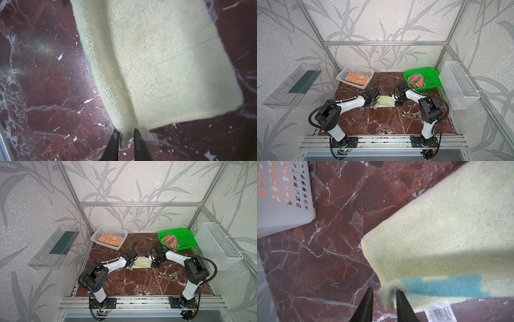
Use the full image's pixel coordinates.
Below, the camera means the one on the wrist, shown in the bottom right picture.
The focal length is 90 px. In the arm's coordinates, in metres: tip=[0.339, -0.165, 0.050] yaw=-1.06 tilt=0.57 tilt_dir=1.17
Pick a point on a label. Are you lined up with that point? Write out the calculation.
Label: pixel (440, 311)
Spot straight below the gripper: (394, 277)
Error right in the image ≈ 0.059 m
Error up in the image ≈ -0.032 m
Image right, in the arm's axes = (cos(yaw), sin(yaw)) = (cos(-1.06), sin(-1.06)) = (0.489, -0.872)
Image up, in the arm's axes = (-sin(yaw), cos(yaw)) = (0.872, 0.489)
Move = error right * image right + error up * image up = 0.059 * (0.489, -0.872) + (-0.032) * (0.872, 0.489) = (0.001, -0.067) m
Target = tip + move = (0.339, -0.165) + (0.001, -0.067) = (0.340, -0.232) m
Distance to move = sqrt(0.001^2 + (-0.067)^2) = 0.067 m
Lined up (within 0.02 m)? 0.067 >= 0.02, so no
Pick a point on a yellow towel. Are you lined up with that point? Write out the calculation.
Yellow towel: pixel (437, 230)
Spot straight below the gripper: (394, 277)
Error right in the image ≈ 0.054 m
Error up in the image ≈ 0.061 m
Image right, in the arm's axes = (cos(yaw), sin(yaw)) = (cos(-1.06), sin(-1.06)) = (0.489, -0.872)
Image up, in the arm's axes = (-sin(yaw), cos(yaw)) = (0.872, 0.489)
Move = error right * image right + error up * image up = 0.054 * (0.489, -0.872) + 0.061 * (0.872, 0.489) = (0.080, -0.017) m
Target = tip + move = (0.339, -0.165) + (0.080, -0.017) = (0.419, -0.182) m
Distance to move = sqrt(0.080^2 + (-0.017)^2) = 0.082 m
Lined up (within 0.02 m)? 0.082 >= 0.02, so no
